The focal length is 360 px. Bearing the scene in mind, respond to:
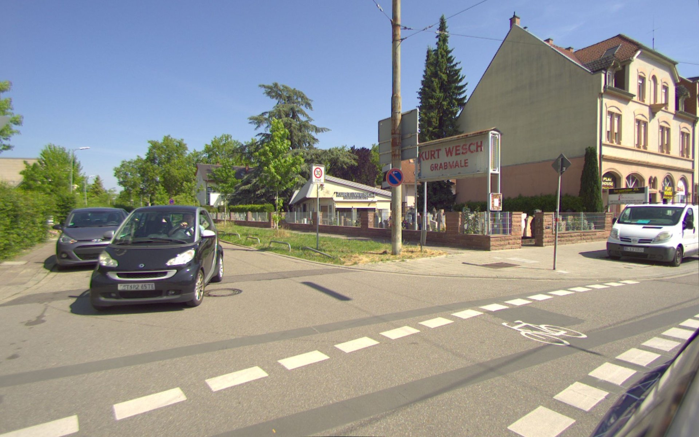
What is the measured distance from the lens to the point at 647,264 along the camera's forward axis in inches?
432

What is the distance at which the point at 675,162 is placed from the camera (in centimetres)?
2921

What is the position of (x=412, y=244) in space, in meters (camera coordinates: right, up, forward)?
(2.58, -1.10, 13.74)

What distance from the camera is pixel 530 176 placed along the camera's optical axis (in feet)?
91.6

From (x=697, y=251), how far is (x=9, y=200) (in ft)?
67.9

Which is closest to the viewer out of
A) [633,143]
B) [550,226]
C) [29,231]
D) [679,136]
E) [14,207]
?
[14,207]

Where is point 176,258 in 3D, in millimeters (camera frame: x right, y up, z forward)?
(-2556, -638, 5474)

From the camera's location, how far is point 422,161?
17516 mm

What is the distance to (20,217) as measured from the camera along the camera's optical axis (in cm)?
1093

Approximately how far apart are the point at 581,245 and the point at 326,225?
14031 millimetres

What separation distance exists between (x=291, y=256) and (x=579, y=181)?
73.3 ft

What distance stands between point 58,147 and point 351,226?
64.2 meters

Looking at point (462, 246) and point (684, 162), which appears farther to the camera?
point (684, 162)

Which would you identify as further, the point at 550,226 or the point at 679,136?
the point at 679,136

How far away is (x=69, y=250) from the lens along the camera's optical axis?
8457 millimetres

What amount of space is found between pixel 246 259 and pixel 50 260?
16.9ft

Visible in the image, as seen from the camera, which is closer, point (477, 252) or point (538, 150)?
point (477, 252)

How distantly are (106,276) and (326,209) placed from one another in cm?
2431

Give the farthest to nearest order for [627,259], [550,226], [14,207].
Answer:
[550,226] > [627,259] > [14,207]

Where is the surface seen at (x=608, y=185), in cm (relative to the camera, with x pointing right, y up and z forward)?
(1802, 186, 2473)

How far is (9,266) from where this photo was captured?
870 cm

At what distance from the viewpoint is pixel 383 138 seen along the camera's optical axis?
12.8 meters

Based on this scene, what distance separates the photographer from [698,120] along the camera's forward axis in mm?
31302
